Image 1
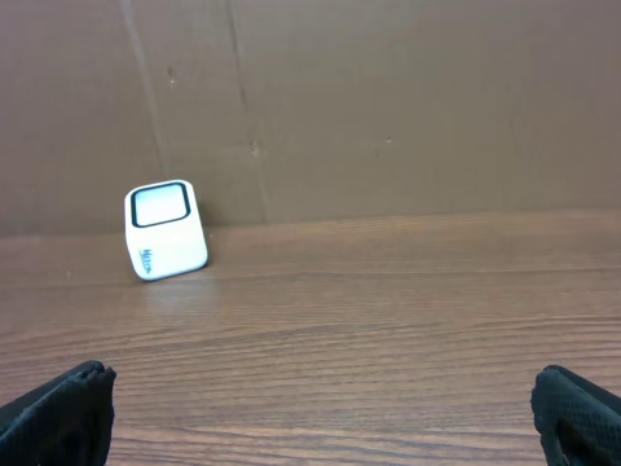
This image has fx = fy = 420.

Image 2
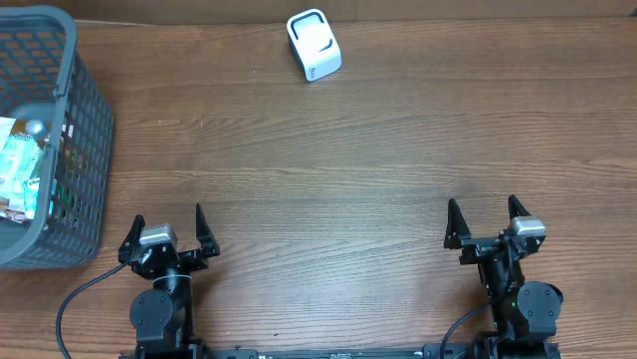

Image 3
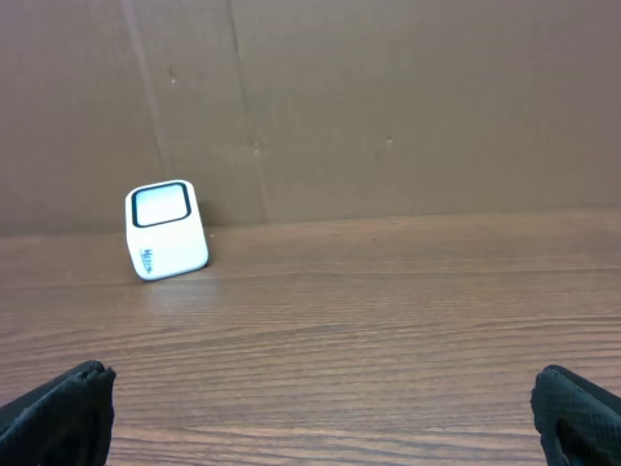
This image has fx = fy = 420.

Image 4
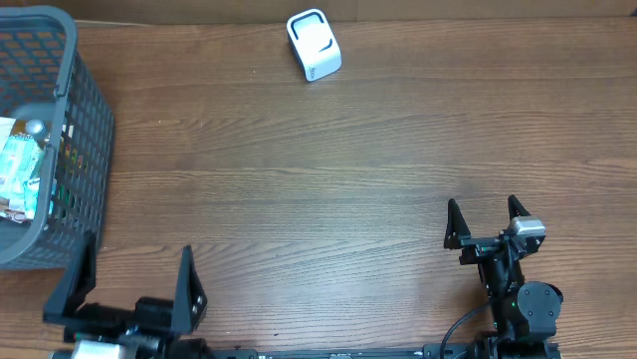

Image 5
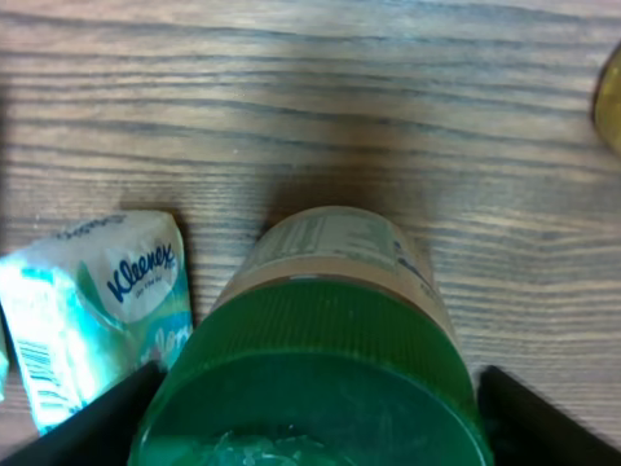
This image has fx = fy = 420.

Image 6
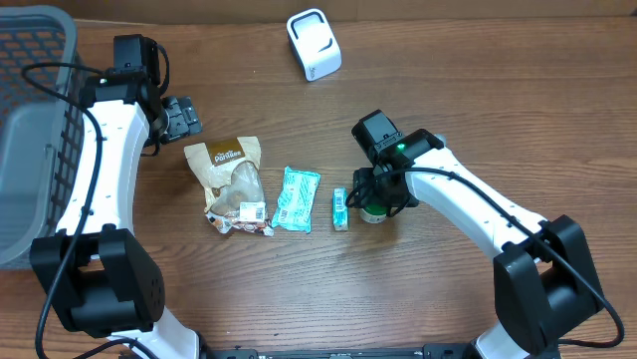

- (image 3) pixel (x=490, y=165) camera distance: 0.576 meters
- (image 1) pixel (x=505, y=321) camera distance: 0.382 meters
